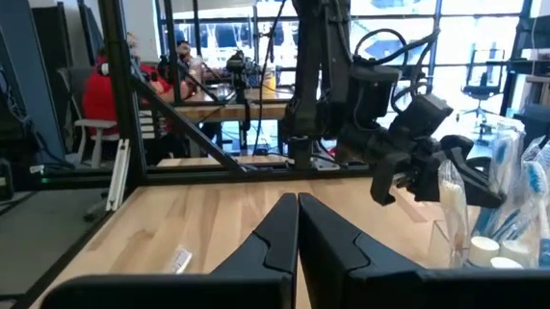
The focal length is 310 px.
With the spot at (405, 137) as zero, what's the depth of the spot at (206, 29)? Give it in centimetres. 354
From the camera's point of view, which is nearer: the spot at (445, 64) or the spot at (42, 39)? spot at (42, 39)
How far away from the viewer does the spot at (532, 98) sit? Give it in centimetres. 336
